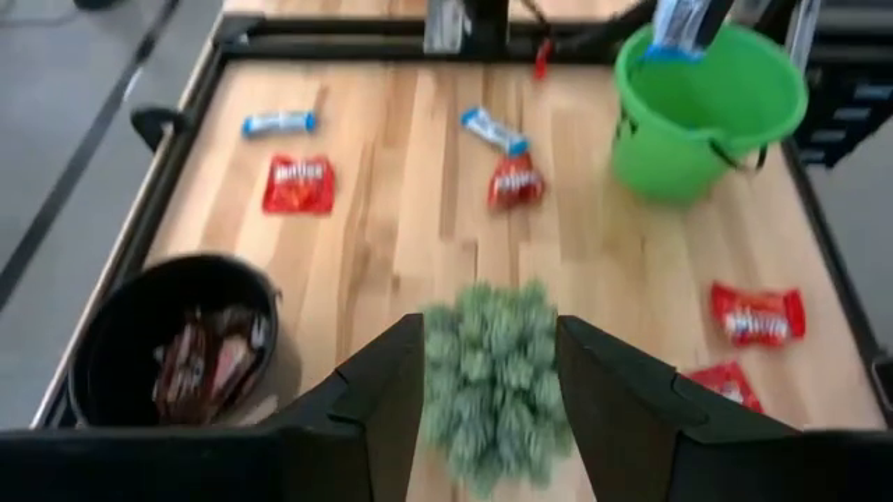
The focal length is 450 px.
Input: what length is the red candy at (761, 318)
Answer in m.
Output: 0.080
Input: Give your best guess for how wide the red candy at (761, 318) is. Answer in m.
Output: 0.051
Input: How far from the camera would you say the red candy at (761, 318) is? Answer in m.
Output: 0.424
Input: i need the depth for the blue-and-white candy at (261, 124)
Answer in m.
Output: 0.559
